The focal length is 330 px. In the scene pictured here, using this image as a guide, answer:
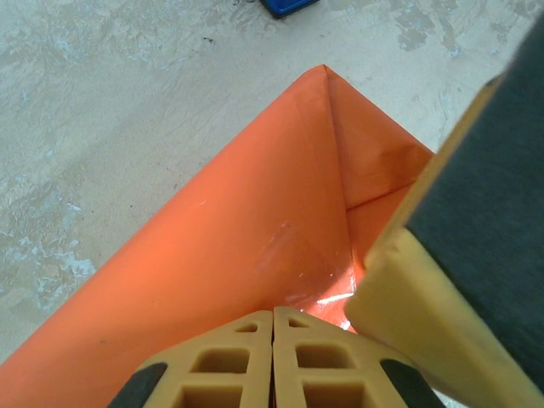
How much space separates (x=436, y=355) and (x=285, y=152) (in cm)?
7.0

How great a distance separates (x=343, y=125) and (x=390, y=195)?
0.030m

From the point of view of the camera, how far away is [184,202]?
98mm

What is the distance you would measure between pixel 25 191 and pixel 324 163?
229mm

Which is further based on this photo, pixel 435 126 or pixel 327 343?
pixel 435 126

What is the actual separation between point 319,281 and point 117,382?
0.058m

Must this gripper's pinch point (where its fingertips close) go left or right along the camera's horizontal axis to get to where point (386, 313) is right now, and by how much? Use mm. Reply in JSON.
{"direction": "right", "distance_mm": 20}

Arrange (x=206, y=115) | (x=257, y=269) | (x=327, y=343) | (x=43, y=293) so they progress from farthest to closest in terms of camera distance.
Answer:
(x=206, y=115) → (x=43, y=293) → (x=257, y=269) → (x=327, y=343)

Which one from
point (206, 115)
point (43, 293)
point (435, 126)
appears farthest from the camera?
point (435, 126)

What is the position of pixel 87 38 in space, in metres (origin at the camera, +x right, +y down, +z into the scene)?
(-0.152, -0.137, 0.276)

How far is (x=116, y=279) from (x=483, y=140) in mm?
86

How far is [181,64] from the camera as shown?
28.5 centimetres

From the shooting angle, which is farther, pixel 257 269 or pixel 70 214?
pixel 70 214

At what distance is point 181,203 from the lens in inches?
3.85

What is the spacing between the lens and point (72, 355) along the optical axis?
7.9 centimetres

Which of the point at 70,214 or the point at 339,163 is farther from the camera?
the point at 70,214

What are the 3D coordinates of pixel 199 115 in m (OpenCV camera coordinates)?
(-0.058, -0.072, 0.275)

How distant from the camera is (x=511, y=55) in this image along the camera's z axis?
36.3 cm

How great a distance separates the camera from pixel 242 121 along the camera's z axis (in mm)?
281

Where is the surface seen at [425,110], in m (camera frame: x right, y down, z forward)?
(0.152, -0.089, 0.320)

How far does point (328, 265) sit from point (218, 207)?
0.037 meters

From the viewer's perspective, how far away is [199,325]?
0.086 metres

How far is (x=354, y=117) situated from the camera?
0.390 ft

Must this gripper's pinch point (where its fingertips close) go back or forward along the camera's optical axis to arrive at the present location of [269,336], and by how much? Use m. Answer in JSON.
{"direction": "back", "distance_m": 0.019}

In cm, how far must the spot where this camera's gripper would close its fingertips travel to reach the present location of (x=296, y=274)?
1.5

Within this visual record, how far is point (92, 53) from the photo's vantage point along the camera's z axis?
10.74 inches

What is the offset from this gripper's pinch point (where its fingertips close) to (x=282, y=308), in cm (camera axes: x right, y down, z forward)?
(0.3, -0.6, -0.5)
